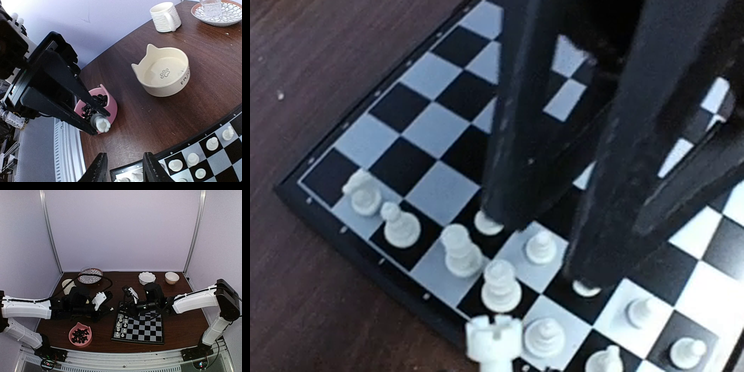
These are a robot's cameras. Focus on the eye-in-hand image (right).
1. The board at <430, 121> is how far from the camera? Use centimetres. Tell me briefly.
29.4 cm, roughly.
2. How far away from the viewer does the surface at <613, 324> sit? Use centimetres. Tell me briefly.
It's roughly 23.1 cm from the lens.
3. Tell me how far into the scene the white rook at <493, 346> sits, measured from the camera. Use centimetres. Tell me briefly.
Somewhere near 9.1 cm.
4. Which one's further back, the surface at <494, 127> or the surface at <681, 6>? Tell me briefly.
I think the surface at <494, 127>.
